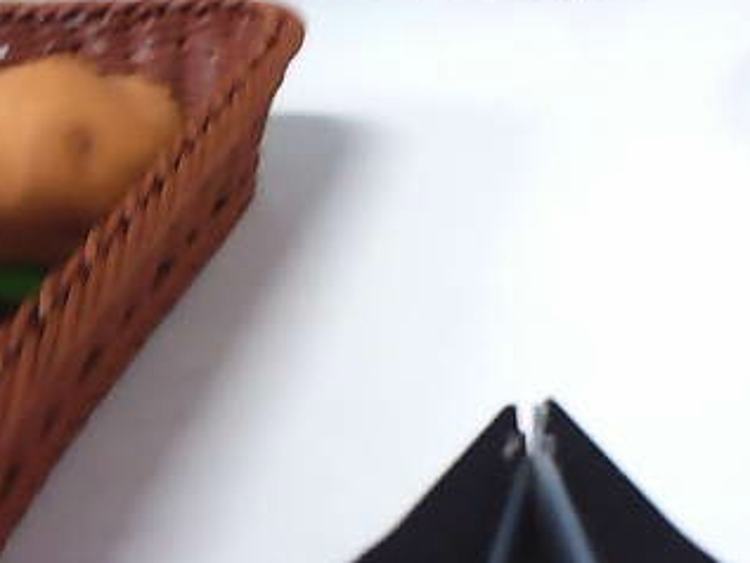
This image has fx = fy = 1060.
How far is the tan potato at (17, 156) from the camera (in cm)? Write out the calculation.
Physical size ≈ 5.9 cm
Edges: (16, 68), (19, 262)
Size in the image = √((19 - 16)² + (262 - 68)²) = 194 px
Depth = focal length · physical size / size in the image = 1060 · 5.9 / 194 = 32.2 cm
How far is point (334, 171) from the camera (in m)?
0.427
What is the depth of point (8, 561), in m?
0.271
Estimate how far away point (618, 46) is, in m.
0.511
